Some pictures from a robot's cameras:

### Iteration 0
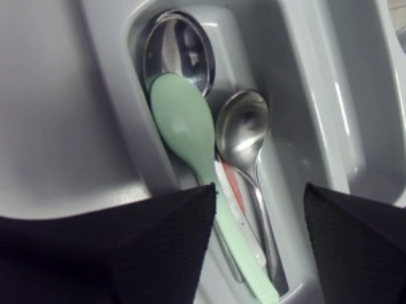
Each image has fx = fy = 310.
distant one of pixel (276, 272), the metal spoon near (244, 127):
pixel (276, 272)

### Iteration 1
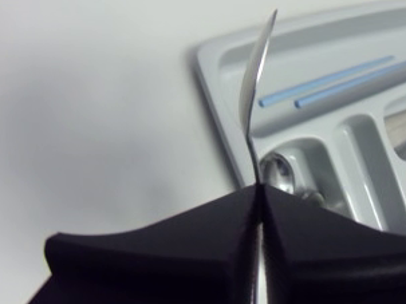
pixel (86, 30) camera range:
0.243 m
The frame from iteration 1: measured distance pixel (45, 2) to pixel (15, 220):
0.196 m
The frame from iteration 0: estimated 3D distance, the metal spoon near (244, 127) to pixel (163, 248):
0.065 m
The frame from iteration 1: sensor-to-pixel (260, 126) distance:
0.250 m
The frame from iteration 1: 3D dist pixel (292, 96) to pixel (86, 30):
0.195 m
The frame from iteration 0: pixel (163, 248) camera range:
0.084 m
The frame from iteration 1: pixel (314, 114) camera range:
0.255 m
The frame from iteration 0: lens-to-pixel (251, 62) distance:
0.130 m
